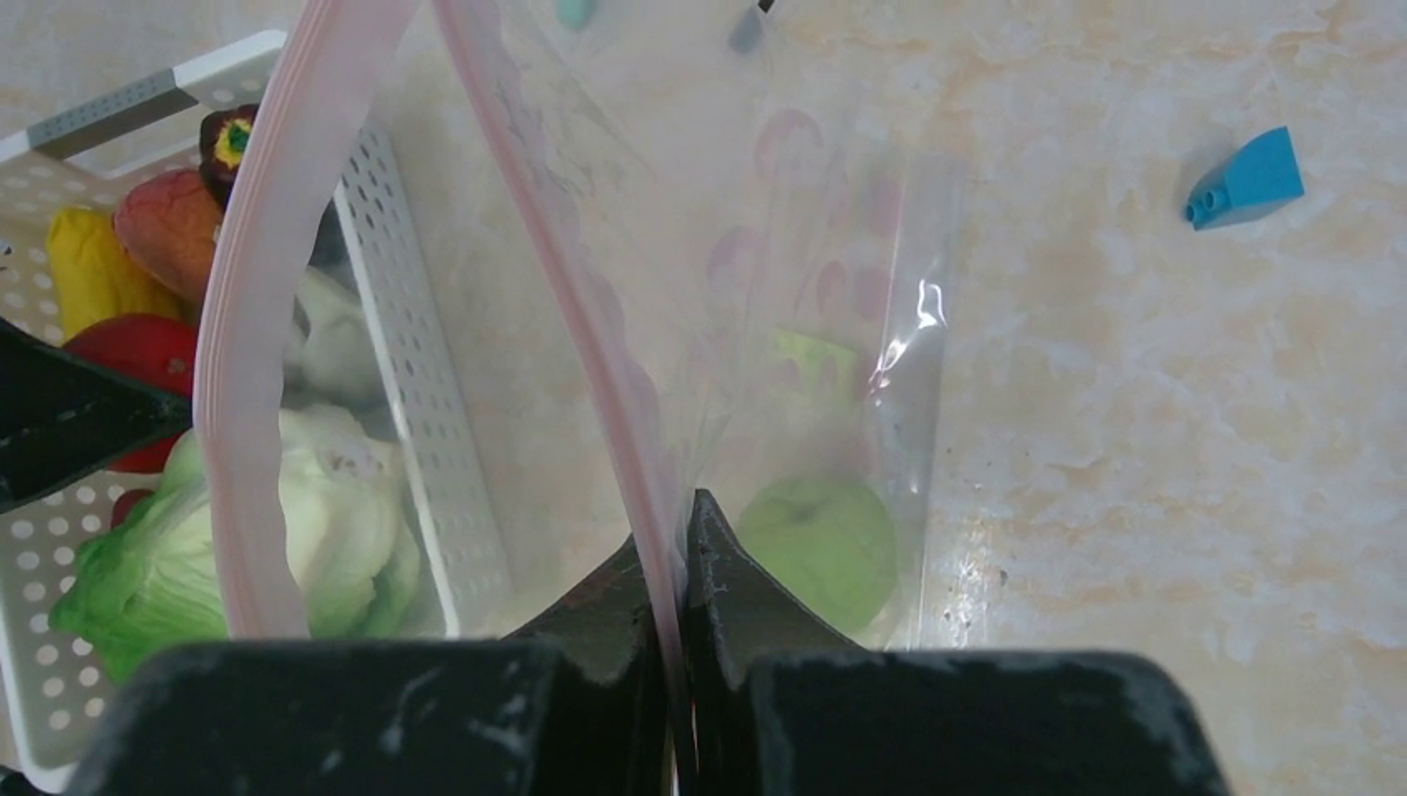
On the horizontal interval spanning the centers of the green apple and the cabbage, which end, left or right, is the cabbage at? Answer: Left.
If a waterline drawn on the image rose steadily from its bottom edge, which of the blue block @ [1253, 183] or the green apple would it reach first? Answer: The green apple.
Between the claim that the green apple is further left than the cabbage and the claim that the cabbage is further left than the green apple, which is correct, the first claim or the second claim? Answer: The second claim.
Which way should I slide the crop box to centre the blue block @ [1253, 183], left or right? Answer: Right.
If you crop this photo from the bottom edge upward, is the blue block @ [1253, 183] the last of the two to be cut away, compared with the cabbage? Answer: Yes.
